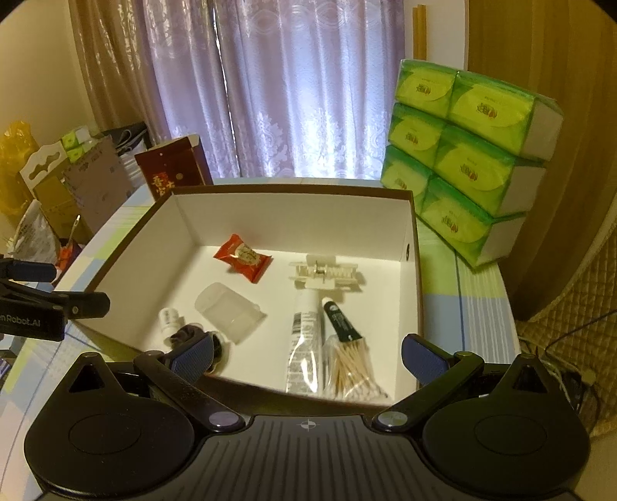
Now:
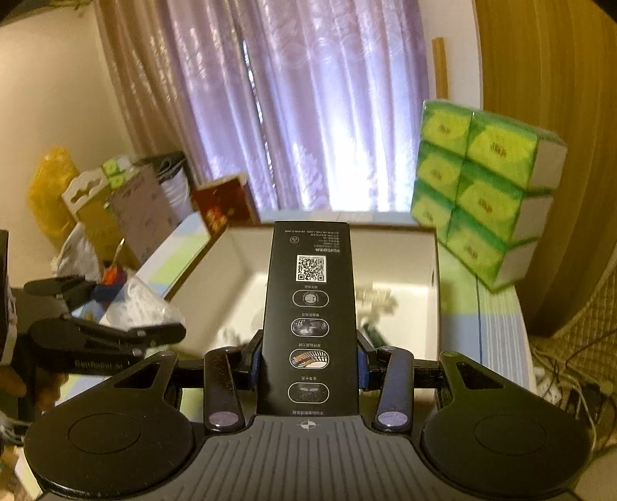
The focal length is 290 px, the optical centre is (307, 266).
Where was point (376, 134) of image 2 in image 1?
[346, 104]
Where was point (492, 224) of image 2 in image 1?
[477, 194]
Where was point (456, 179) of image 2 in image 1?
[435, 143]
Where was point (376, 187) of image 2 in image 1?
[343, 160]
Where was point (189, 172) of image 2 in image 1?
[149, 144]
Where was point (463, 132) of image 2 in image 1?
[446, 92]
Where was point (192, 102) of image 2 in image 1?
[156, 71]
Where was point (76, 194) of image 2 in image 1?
[34, 169]
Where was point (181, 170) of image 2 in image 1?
[142, 141]
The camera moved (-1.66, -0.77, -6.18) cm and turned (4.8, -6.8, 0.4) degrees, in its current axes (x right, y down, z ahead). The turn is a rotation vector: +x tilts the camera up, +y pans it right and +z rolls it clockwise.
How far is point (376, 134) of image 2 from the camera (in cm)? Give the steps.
Same point in image 1: (346, 104)
Lens distortion: too large to triangulate
Depth by eye ≈ 125.5 cm
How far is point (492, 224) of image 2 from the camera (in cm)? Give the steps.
Same point in image 1: (477, 194)
Lens distortion: too large to triangulate
Depth by eye ≈ 36.0 cm
